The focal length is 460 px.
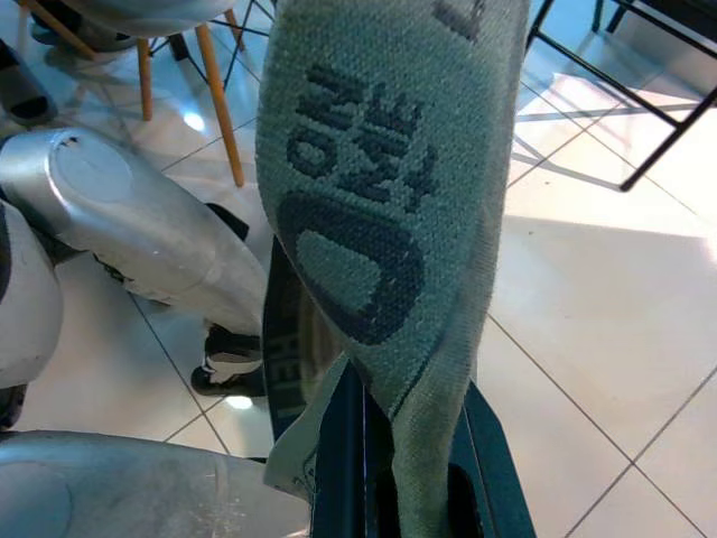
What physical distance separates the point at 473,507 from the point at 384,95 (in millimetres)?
59

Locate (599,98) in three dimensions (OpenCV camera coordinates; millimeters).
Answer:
(622, -411, 1152)

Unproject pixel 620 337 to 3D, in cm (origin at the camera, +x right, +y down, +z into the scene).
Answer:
(51.2, 15.5, 87.2)

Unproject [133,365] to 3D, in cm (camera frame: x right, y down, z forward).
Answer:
(-42.4, 20.3, 85.0)

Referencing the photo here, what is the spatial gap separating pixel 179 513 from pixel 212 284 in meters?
0.20

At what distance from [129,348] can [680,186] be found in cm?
123.0

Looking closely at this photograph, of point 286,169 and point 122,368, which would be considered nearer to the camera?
point 286,169

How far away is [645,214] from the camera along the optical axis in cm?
99.7

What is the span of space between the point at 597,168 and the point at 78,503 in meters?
1.15

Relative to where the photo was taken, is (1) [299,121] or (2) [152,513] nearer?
(1) [299,121]

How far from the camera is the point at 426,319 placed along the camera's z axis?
0.206ft

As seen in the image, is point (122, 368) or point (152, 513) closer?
point (152, 513)

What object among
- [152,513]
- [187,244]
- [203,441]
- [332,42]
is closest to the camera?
[332,42]

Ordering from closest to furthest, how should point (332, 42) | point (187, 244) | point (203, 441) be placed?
point (332, 42)
point (187, 244)
point (203, 441)

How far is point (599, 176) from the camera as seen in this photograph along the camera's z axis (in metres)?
1.06

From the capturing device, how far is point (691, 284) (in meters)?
0.91

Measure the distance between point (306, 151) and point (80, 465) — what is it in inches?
11.21

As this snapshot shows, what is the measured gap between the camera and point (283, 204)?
0.221 ft

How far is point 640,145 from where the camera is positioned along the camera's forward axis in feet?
3.53

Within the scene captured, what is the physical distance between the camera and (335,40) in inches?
2.47

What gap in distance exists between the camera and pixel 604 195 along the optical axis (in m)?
1.03

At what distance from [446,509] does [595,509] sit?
0.86m

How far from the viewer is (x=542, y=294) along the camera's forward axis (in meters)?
0.93
